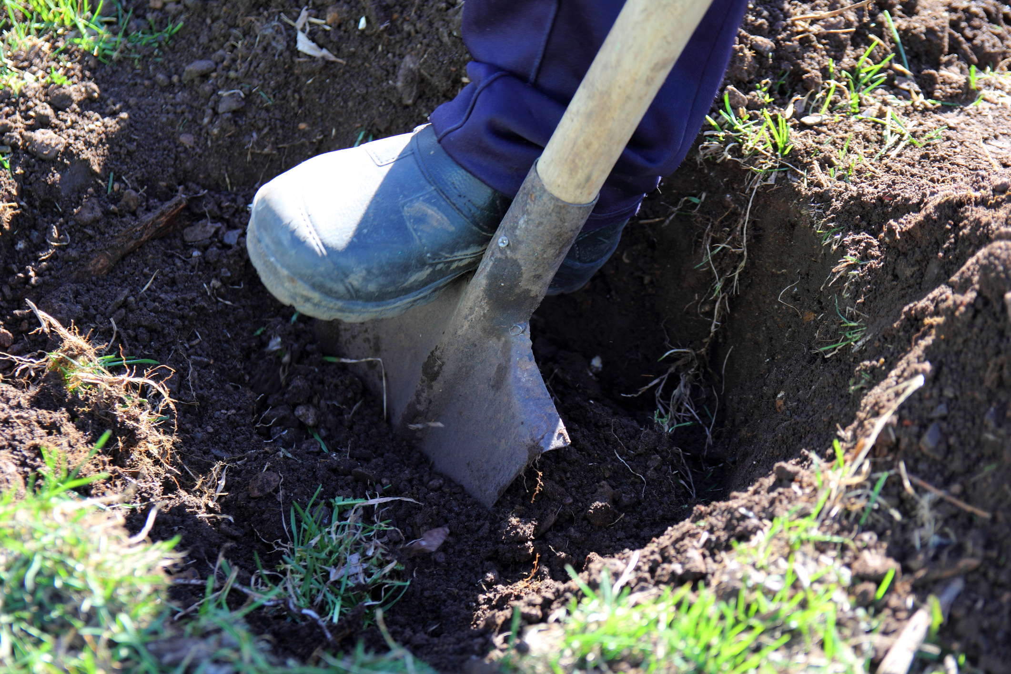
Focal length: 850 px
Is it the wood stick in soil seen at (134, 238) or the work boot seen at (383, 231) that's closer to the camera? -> work boot
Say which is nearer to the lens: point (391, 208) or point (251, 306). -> point (391, 208)
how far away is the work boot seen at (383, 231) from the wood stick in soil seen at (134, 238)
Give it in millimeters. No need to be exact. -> 229
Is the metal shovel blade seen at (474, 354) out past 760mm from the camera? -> no
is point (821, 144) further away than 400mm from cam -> yes
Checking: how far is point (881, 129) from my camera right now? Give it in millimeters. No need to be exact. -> 622
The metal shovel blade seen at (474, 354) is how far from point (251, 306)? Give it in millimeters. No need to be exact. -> 202
